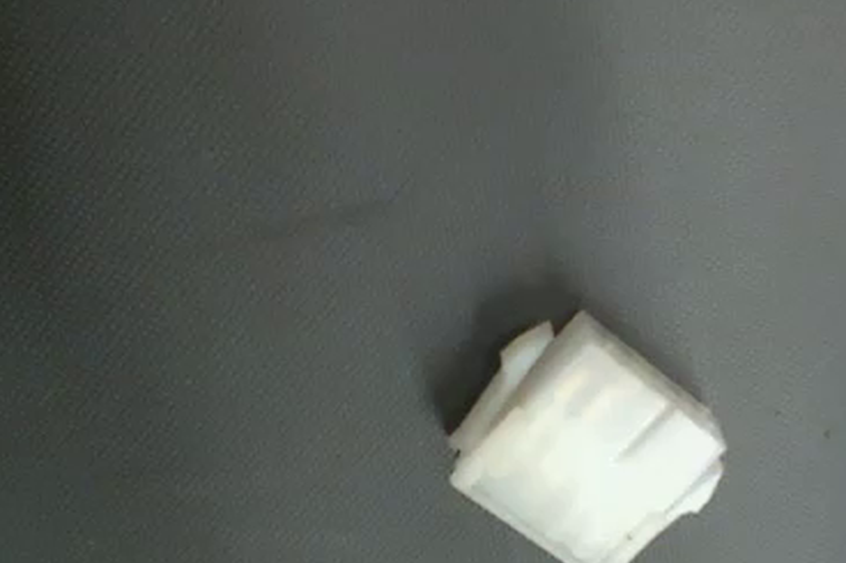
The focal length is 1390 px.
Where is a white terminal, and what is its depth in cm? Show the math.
Pixel: (585, 446)
Edges: (491, 380), (685, 515)
Apparent size = √((685 - 491)² + (515 - 380)²) = 236 px
True size ≈ 3.0 cm
Depth = focal length · true size / apparent size = 1390 · 3.0 / 236 = 17.7 cm
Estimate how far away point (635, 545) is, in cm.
17.4
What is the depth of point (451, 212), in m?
0.163
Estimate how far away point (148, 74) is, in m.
0.151
